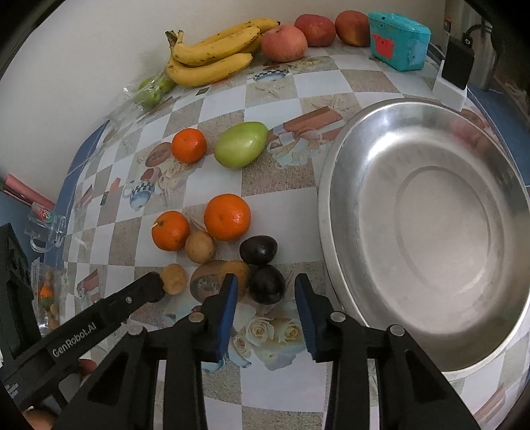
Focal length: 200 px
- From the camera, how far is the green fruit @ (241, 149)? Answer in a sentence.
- In this image, the depth of the green fruit @ (241, 149) is roughly 16.4 cm.
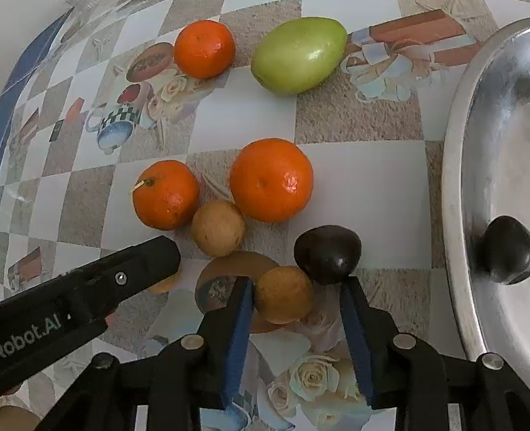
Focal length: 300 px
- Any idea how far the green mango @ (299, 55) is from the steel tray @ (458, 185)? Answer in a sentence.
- The distance of the green mango @ (299, 55) from the steel tray @ (458, 185) is about 9.3 cm.
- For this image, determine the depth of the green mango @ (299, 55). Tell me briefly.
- The green mango @ (299, 55) is at a depth of 13.0 cm.
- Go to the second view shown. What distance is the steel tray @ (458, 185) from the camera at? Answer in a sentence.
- The steel tray @ (458, 185) has a depth from the camera of 9.0 cm.
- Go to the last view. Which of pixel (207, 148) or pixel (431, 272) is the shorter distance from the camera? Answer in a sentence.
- Checking pixel (207, 148) against pixel (431, 272), the one with less depth is pixel (431, 272).
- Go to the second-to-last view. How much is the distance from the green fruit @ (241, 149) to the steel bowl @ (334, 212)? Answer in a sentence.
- The segment joining the green fruit @ (241, 149) and the steel bowl @ (334, 212) has a length of 9.5 cm.
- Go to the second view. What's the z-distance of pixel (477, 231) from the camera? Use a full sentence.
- The distance from the camera to pixel (477, 231) comes out to 10.1 cm.
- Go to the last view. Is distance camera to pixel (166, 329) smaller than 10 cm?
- no
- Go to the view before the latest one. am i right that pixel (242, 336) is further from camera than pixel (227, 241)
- no
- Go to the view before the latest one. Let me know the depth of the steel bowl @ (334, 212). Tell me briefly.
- The steel bowl @ (334, 212) is at a depth of 12.5 cm.
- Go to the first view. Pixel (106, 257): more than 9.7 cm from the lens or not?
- yes
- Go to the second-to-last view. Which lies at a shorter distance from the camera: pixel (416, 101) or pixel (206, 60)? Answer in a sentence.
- Of the two, pixel (416, 101) and pixel (206, 60), the one nearest the camera is pixel (416, 101).
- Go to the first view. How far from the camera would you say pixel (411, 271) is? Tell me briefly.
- Pixel (411, 271) is at a depth of 12.0 cm.
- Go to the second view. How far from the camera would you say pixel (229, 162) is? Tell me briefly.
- Measured from the camera, pixel (229, 162) is 16.6 cm away.
